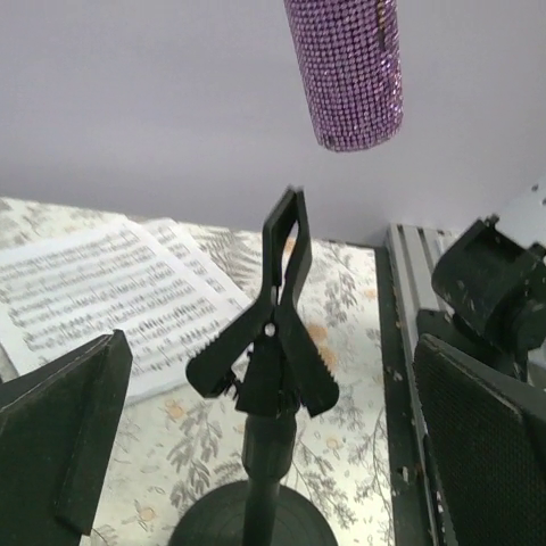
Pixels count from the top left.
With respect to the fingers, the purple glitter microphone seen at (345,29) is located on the right.
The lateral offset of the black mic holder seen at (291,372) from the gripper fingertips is 0.8 centimeters to the right.
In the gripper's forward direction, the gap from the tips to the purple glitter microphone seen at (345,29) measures 8.6 centimeters.
